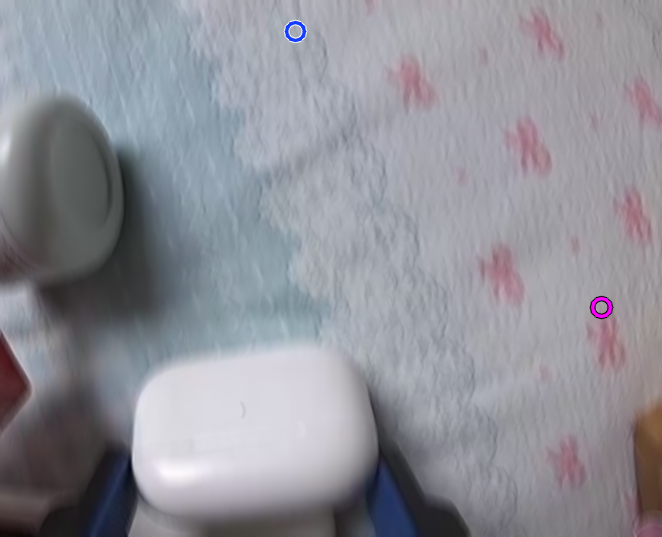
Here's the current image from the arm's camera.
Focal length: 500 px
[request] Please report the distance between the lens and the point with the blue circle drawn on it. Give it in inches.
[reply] The camera is 5.7 inches from the point with the blue circle drawn on it.
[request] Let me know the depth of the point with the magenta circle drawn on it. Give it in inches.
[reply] 5.3 inches or so.
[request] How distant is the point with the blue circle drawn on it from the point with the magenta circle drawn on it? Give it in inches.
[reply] Straight line: 4.9 inches.
